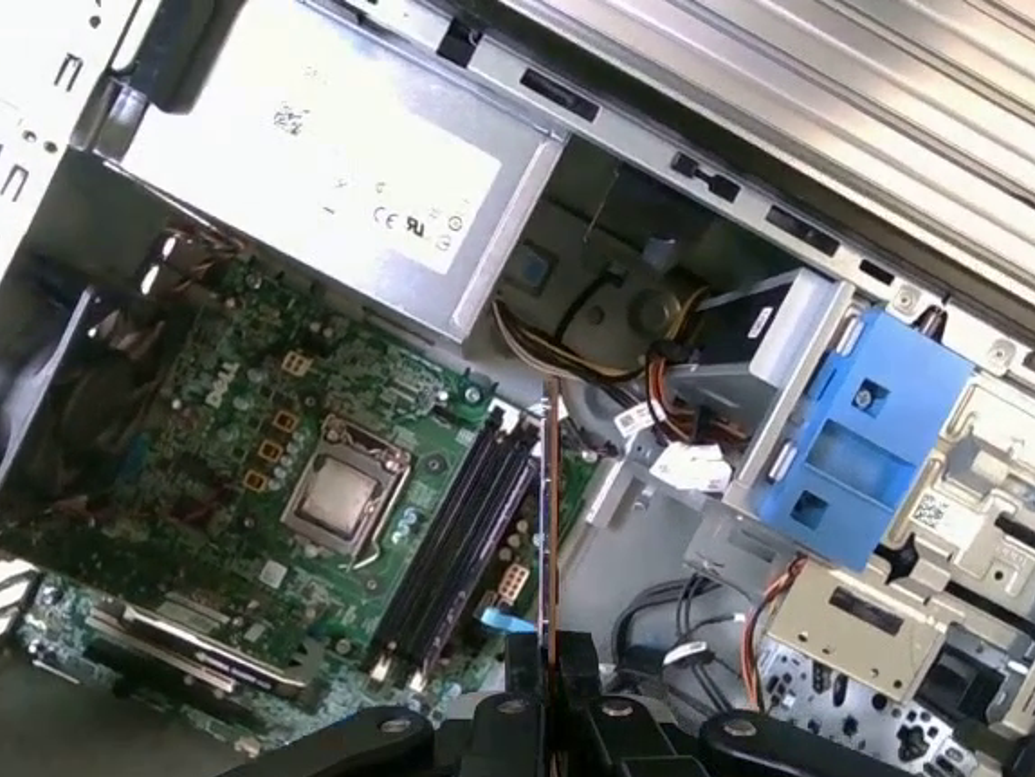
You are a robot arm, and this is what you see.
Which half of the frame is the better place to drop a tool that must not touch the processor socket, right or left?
right
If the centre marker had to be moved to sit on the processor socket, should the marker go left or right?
left
